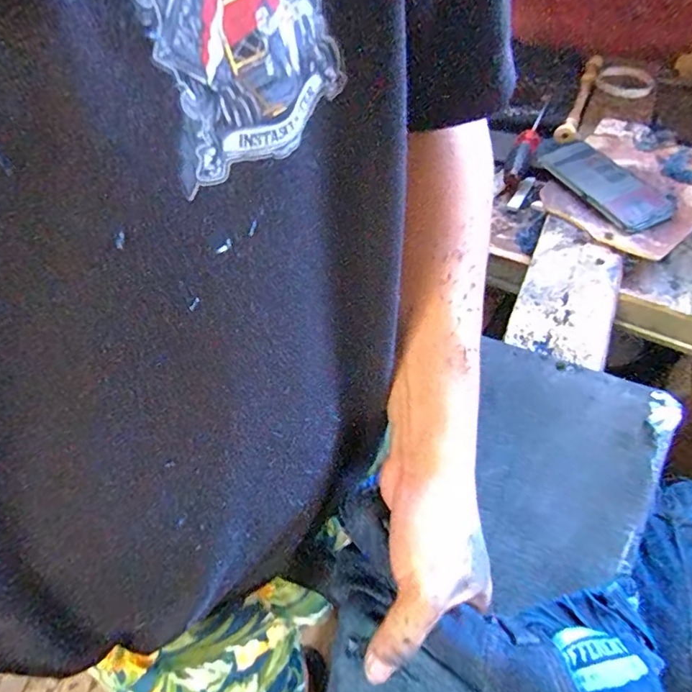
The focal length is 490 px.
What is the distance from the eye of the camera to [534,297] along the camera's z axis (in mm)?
505

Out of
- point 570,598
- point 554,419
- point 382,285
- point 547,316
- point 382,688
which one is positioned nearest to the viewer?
point 382,285

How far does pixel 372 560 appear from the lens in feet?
1.046

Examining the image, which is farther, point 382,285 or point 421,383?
point 421,383

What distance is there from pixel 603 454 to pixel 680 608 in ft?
0.612

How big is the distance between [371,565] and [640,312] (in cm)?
43.4

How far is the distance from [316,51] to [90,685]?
135.0 cm

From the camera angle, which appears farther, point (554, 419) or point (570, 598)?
point (554, 419)

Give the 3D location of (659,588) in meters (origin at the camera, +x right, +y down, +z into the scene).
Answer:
(0.286, 0.220, 0.448)

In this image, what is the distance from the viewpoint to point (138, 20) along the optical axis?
0.383ft

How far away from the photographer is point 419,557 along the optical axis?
0.270 metres

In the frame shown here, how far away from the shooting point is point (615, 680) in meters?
0.265

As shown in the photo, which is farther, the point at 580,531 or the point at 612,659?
the point at 580,531

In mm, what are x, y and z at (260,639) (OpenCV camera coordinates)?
(-77, 267, 461)

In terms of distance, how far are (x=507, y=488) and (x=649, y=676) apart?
0.133 metres

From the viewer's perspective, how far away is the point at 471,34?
23.1 cm

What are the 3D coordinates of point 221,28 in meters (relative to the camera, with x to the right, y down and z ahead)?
(-0.034, -0.087, 0.130)

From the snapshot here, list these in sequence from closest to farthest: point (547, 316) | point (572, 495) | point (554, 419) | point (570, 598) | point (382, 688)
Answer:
point (382, 688) < point (570, 598) < point (572, 495) < point (554, 419) < point (547, 316)

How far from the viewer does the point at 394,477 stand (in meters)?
0.308

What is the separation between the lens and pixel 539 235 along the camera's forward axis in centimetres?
56.9

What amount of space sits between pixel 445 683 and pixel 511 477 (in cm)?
14.6

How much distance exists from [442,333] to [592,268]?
1.016 feet

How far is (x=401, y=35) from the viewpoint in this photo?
6.75 inches
